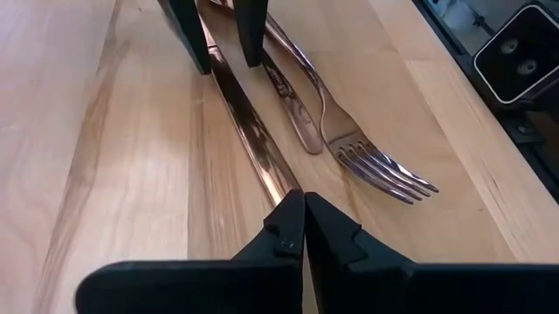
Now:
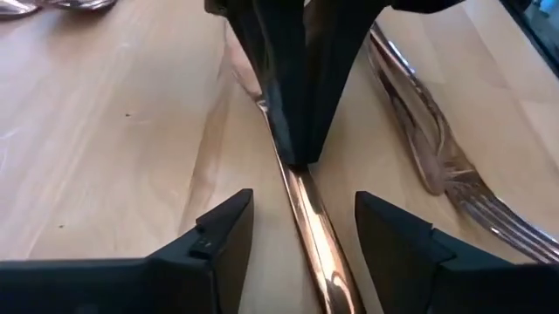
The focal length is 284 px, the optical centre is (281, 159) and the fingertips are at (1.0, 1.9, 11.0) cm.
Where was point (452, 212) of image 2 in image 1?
[338, 170]
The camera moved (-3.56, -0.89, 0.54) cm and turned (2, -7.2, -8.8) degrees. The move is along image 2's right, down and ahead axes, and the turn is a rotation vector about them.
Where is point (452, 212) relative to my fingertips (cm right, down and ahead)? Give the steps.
Match in image 1: (338, 170)
Lens distortion: small
With the camera's turn undone = (338, 170) rotated by (-2, 7.2, 8.8) degrees = (373, 192)
Disparity in x = 373 − 452 = -79 px
Pixels from centre = 373 − 281 = 92 px
Depth = (focal length × move right − pixels from centre × move ahead) / disparity = (284 × (-3.56) − 92 × 0.54) / (-79) = (-1011.04 − 49.68) / (-79) = -1060.72 / (-79) = 13.4 cm
Right of the camera = (x − centre x) × depth / focal length = (452 − 281) × 13.4 / 284 = 8.1 cm
Down from the camera = (y − centre y) × depth / focal length = (212 − 159) × 13.4 / 284 = 2.5 cm
From the fingertips = (right, down, depth) − fingertips = (8.1, 2.5, 13.4) − (1.0, 1.9, 11.0) = (7.1, 0.6, 2.4) cm
Between the fingers? no
